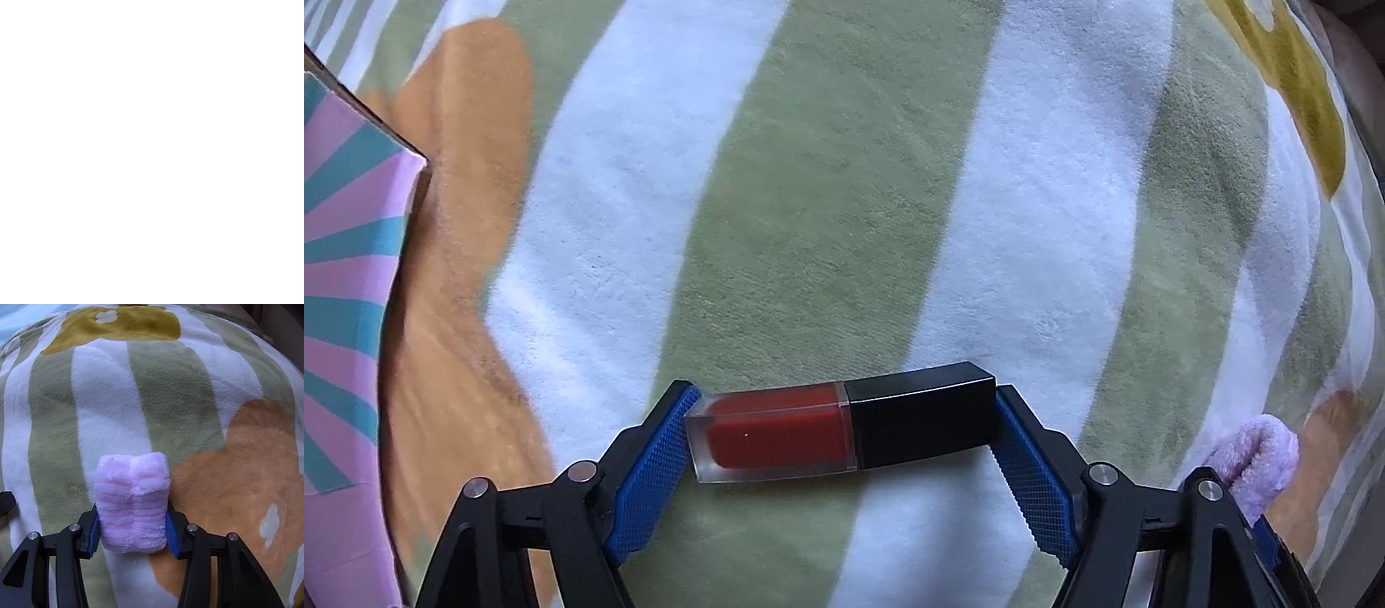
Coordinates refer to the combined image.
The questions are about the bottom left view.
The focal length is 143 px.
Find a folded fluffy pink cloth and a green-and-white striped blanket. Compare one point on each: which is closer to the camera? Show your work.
Folded fluffy pink cloth: at (132, 503), depth ≈ 9.1 cm
Green-and-white striped blanket: at (155, 397), depth ≈ 12.3 cm
Compare the depths: 9.1 < 12.3
Closer: folded fluffy pink cloth
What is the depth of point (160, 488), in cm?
8.9
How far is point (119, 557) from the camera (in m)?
0.119
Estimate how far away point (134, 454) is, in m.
0.128
